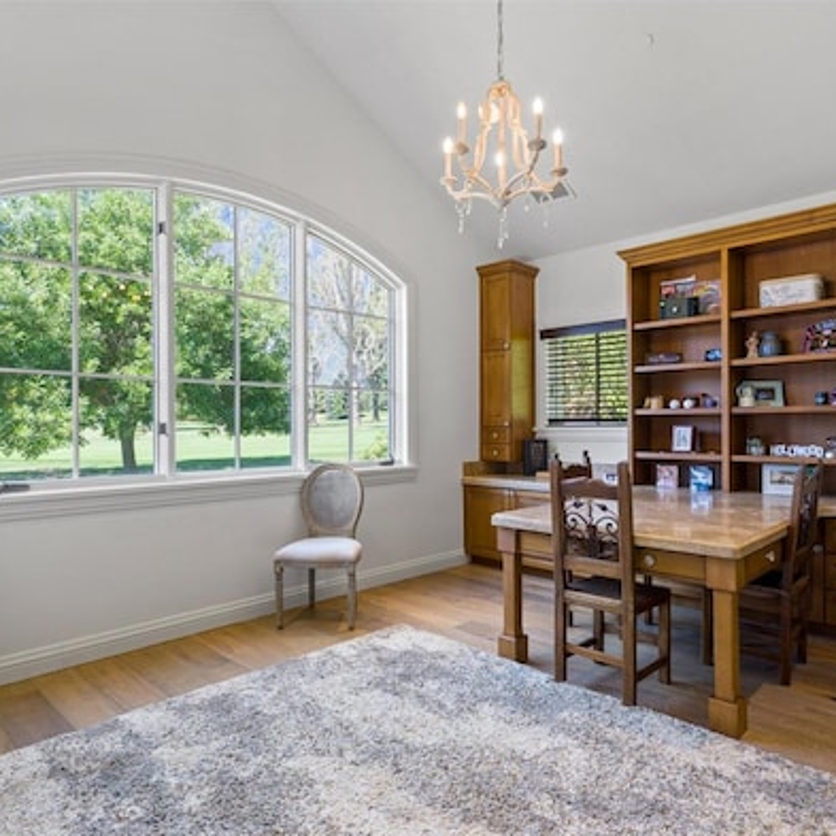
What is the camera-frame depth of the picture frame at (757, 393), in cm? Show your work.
Edges: (735, 393), (785, 393)
Real size across the line of sight: about 32.2 cm
Size in pixels = 785 - 735 = 50 px
Focal length: about 620 px
Depth = focal length * real size / size in pixels = 620 * 32.2 / 50 = 399.3 cm
